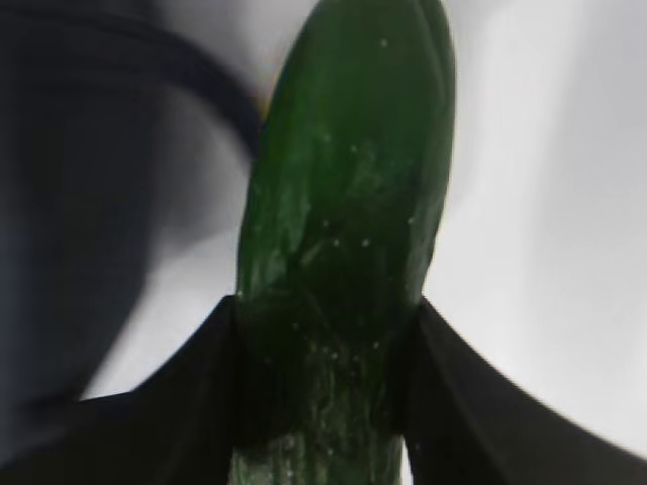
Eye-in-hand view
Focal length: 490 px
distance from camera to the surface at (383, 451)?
10.0 centimetres
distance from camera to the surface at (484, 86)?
20.5 centimetres
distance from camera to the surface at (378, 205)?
8.8 centimetres
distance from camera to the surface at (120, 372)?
35.4 centimetres
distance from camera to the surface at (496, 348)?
23.4 centimetres
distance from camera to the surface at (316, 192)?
8.6 centimetres
